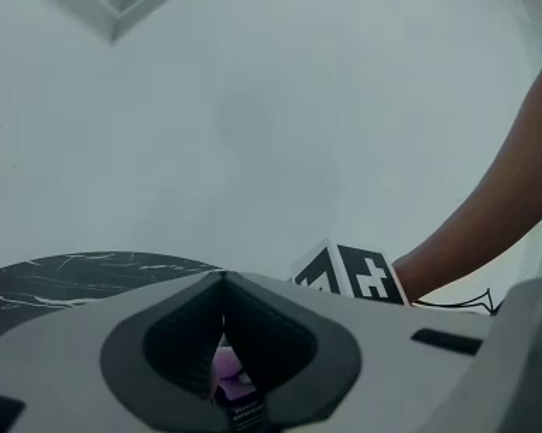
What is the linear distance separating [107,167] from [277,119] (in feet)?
2.54

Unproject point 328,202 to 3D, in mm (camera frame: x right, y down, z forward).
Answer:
(220, -51, 832)

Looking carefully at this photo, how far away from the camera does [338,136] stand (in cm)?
77.3

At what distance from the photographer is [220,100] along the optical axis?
0.72 metres

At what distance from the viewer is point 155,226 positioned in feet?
2.73

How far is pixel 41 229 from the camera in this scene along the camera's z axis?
54.0 cm

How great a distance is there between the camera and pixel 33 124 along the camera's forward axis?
400mm

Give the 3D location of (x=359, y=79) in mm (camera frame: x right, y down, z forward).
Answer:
(368, -508, 718)

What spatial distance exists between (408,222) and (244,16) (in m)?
1.09

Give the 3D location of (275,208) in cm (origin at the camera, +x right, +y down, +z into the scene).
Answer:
(1.9, -3.2, 82.9)

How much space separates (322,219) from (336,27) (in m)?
0.78

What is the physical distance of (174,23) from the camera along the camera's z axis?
0.61 meters

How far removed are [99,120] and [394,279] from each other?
112.7 centimetres

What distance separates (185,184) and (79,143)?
54.3 cm

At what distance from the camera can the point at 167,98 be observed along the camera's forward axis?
0.70m

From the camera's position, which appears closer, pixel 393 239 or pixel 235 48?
pixel 235 48

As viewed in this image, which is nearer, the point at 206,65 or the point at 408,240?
the point at 206,65

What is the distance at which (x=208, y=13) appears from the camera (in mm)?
614

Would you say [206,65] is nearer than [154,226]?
Yes

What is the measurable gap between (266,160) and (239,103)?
0.24 meters

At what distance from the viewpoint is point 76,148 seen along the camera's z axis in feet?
2.15
